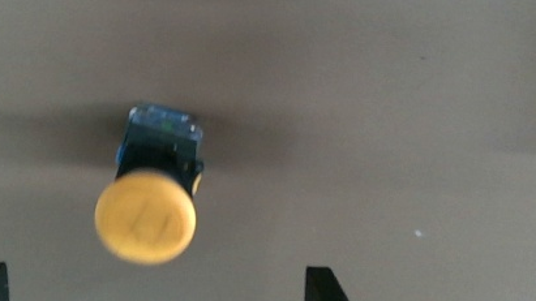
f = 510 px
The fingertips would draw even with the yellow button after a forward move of 2.8 centimeters.
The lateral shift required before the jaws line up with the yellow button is 0.7 centimeters to the left.
